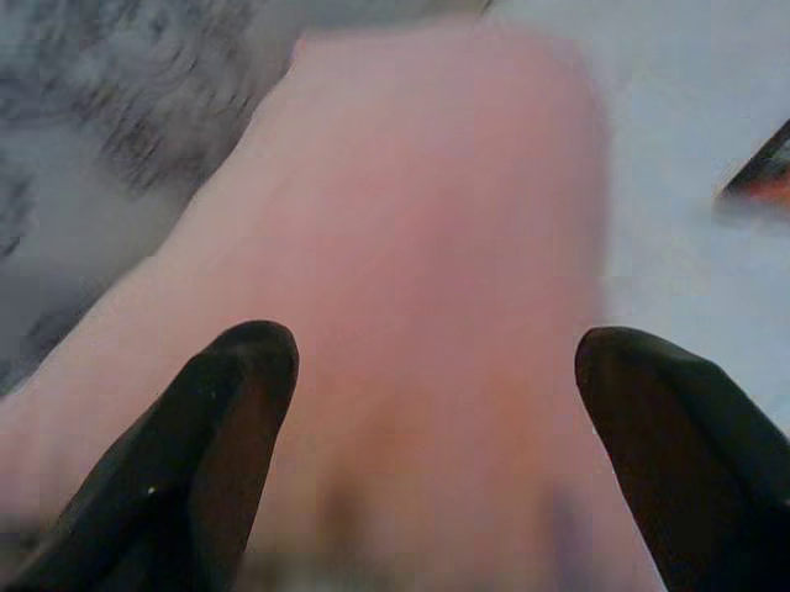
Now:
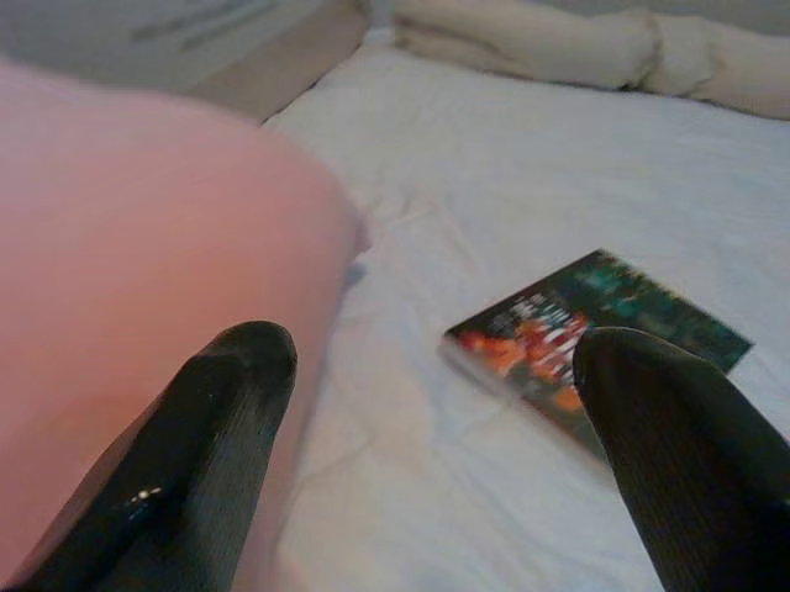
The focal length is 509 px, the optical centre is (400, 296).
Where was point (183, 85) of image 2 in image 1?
[399, 20]
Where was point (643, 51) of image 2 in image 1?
out of view
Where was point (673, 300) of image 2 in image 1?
out of view
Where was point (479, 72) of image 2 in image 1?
out of view
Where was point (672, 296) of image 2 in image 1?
out of view
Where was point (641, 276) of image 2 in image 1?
out of view
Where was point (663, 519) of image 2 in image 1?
on the gripper
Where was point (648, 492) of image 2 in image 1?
on the gripper
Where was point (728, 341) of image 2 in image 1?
out of view
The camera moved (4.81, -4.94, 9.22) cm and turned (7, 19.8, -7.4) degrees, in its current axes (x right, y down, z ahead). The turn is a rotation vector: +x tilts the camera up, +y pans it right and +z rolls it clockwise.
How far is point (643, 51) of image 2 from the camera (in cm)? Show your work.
Same point in image 1: out of view, so can't triangulate
Depth by eye ≈ 93.2 cm
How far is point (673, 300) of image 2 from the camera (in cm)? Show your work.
Same point in image 1: out of view, so can't triangulate
Depth by eye ≈ 42.0 cm
